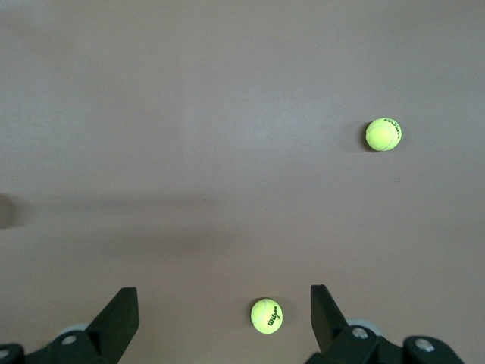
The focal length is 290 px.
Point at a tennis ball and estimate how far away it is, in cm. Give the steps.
Pixel: (383, 133)
Opposite edges: (383, 117), (383, 150)
Span in pixels = 150 - 117 = 33 px
Actual span ≈ 6.5 cm
Depth = focal length · actual span / span in pixels = 290 · 6.5 / 33 = 57.1 cm
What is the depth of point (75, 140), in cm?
60.7
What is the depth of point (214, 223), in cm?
63.7
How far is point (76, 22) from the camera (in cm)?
58.2
